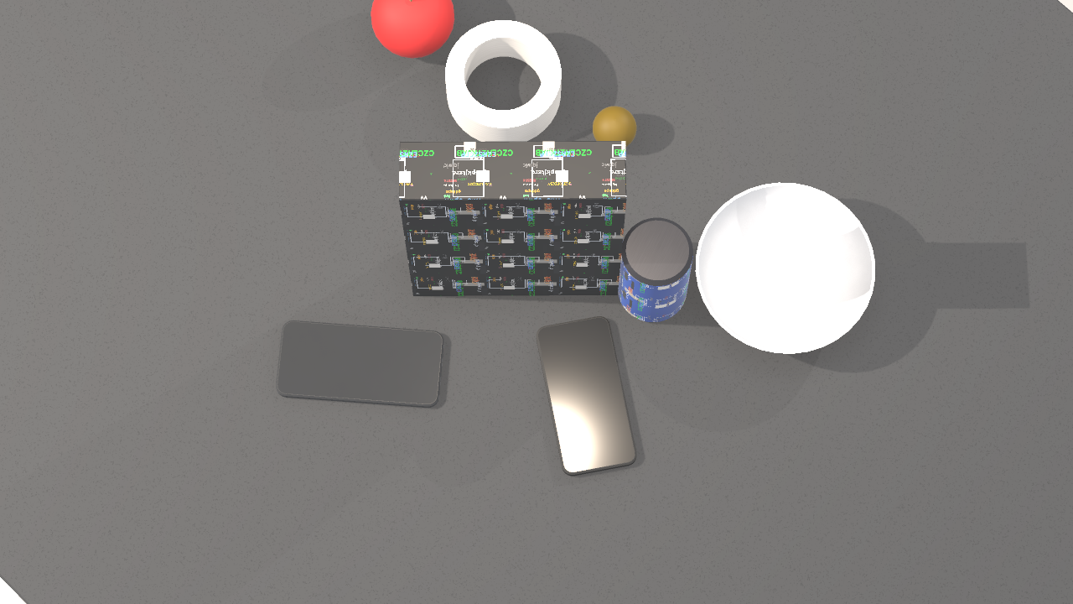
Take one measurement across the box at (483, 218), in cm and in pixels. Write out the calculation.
Actual size ≈ 19.5 cm
Edges: (401, 218), (624, 218)
Apparent size = 624 - 401 = 223 px
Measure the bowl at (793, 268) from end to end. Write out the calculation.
Actual size ≈ 16.9 cm
Edges: (696, 268), (874, 268)
Apparent size = 874 - 696 = 178 px
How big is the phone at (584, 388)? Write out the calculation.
Actual size ≈ 14.7 cm
Edges: (571, 321), (601, 470)
Apparent size = √((601 - 571)² + (470 - 321)²) = 152 px
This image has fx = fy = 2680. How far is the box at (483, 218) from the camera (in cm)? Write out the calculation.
Distance = focal length · actual size / apparent size = 2680 · 19.5 / 223 = 234.3 cm
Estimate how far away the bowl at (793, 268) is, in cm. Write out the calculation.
Distance = focal length · actual size / apparent size = 2680 · 16.9 / 178 = 254.4 cm
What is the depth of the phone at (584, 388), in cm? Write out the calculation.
Distance = focal length · actual size / apparent size = 2680 · 14.7 / 152 = 259.2 cm
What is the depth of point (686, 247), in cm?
245.7
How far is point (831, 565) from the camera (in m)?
2.49
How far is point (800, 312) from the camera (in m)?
2.56
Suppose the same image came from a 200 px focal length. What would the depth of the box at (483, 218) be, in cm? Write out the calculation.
Distance = focal length · actual size / apparent size = 200 · 19.5 / 223 = 17.5 cm
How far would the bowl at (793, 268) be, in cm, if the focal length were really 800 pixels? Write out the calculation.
Distance = focal length · actual size / apparent size = 800 · 16.9 / 178 = 76.0 cm
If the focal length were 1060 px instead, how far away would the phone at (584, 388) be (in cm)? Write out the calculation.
Distance = focal length · actual size / apparent size = 1060 · 14.7 / 152 = 102.5 cm
